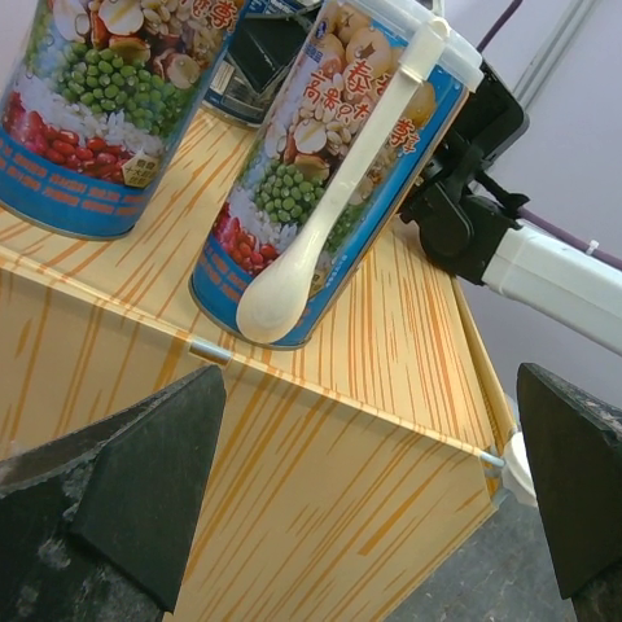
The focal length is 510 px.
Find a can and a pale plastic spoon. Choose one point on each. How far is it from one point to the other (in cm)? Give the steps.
Can: pixel (99, 103), depth ≈ 18.1 cm
Pale plastic spoon: pixel (274, 301), depth ≈ 19.6 cm
Gap across the image ≈ 9.4 cm
Depth gap = 19.6 - 18.1 = 1.5 cm
Total distance = √(gap across the image² + depth gap²) = √(9.4² + 1.5²) = 9.5 cm
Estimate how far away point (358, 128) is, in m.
0.177
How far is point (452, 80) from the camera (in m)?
0.180
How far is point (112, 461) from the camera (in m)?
0.090
